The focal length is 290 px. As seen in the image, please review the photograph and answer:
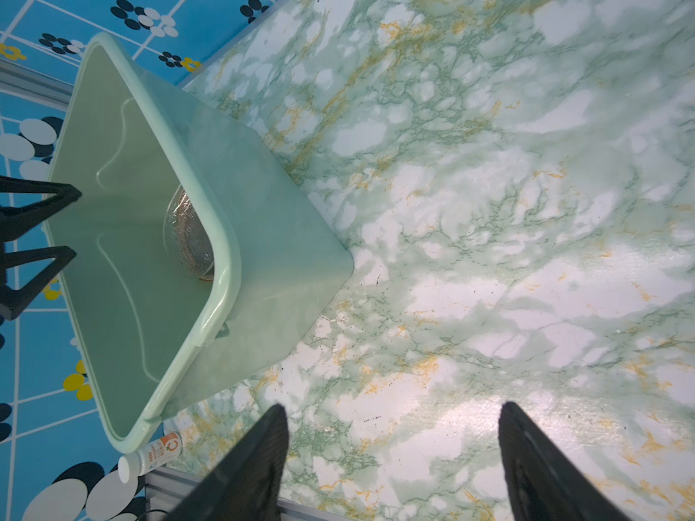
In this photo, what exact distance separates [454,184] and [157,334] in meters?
0.40

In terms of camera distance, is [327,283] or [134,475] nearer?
[327,283]

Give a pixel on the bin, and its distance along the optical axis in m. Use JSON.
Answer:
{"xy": [221, 252], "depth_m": 0.215}

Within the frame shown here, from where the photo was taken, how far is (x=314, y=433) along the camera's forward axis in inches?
16.05

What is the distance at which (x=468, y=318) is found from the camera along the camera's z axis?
0.29 metres

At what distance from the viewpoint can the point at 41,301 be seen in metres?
0.63

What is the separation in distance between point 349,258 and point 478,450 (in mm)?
242

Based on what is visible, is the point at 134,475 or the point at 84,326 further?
the point at 134,475

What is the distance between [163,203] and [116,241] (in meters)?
0.09

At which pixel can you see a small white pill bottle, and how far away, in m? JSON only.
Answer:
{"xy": [149, 456], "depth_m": 0.581}

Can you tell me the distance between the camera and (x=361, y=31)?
382 millimetres

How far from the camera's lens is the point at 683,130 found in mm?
201

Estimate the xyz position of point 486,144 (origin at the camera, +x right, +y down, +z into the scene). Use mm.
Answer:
(147, -114, 288)

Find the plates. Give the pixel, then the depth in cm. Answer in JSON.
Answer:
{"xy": [190, 234], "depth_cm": 49.0}

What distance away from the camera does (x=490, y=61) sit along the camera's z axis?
28.8 centimetres

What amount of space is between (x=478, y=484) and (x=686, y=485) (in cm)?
16.5

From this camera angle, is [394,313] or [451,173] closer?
[451,173]

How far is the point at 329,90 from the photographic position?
410 mm

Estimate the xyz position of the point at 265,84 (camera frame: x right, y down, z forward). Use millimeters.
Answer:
(-127, -265, 482)

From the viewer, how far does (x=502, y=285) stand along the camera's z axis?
0.28 metres
